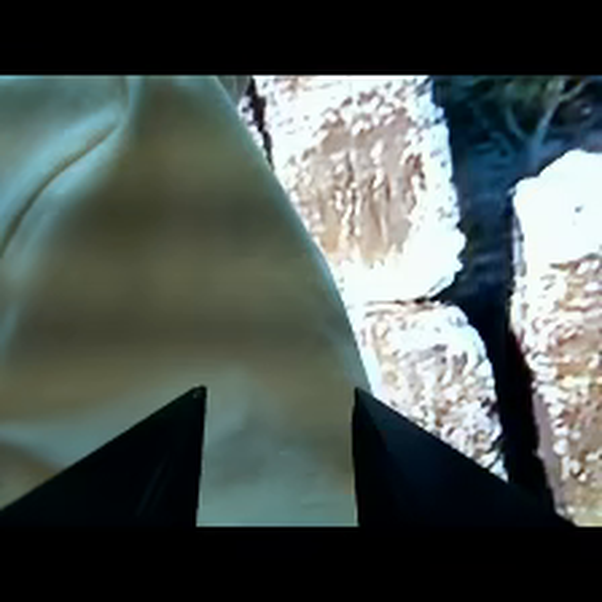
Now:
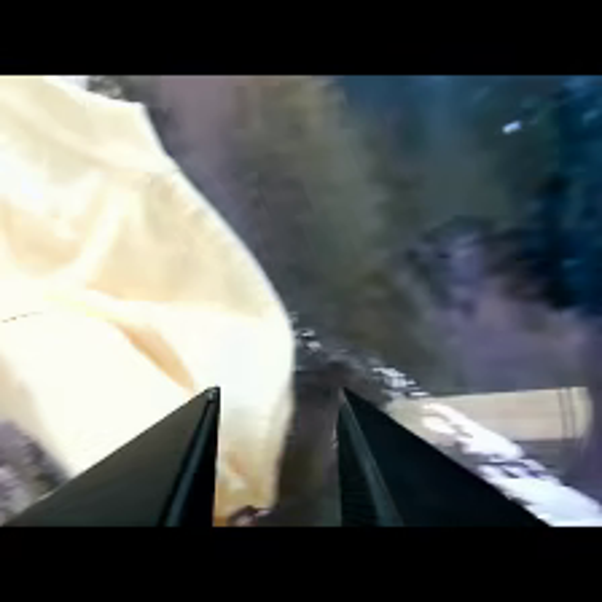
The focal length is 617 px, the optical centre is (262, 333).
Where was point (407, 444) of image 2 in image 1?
on the gripper
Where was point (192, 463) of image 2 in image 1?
on the gripper
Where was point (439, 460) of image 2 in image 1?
on the gripper
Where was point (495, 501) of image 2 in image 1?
on the gripper
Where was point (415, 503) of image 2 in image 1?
on the gripper
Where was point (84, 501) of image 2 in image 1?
on the gripper
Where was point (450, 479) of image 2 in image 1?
on the gripper
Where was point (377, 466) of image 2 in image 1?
on the gripper
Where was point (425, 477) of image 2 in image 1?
on the gripper
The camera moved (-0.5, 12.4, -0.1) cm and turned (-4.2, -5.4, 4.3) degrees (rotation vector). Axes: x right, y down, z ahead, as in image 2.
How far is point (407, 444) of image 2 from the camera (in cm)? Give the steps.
Same point in image 1: it moves with the camera, so can't triangulate
Estimated depth ≈ 12.8 cm
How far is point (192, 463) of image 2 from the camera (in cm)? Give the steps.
Same point in image 1: it moves with the camera, so can't triangulate
Estimated depth ≈ 13.0 cm
